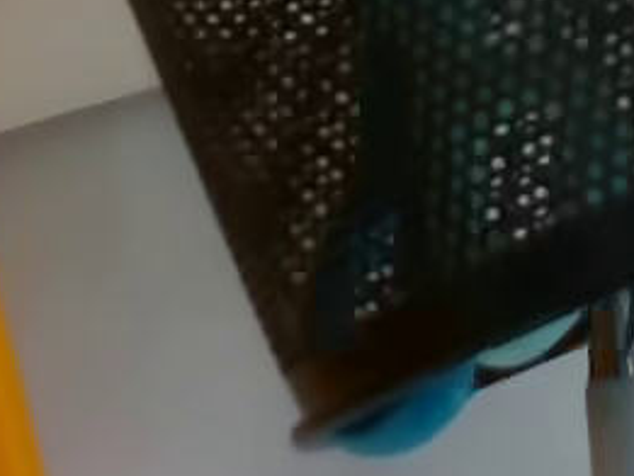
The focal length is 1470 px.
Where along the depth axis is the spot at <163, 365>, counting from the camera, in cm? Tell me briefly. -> I'd estimate 34.8 cm.
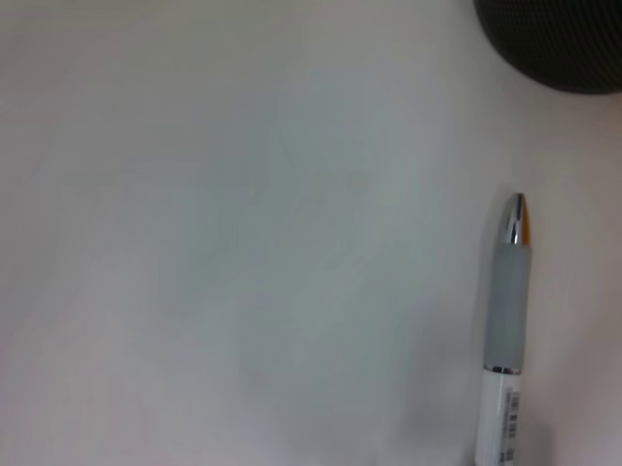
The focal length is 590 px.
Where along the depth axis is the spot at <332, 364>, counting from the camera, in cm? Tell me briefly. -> I'd estimate 19.9 cm.
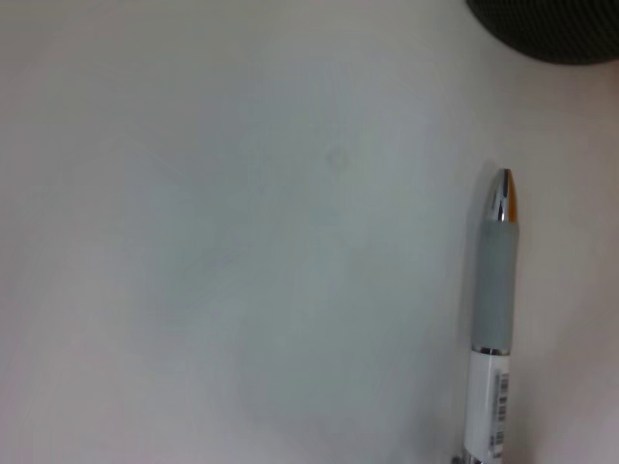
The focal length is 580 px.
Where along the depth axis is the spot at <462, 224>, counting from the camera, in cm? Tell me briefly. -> I'd estimate 18.7 cm.
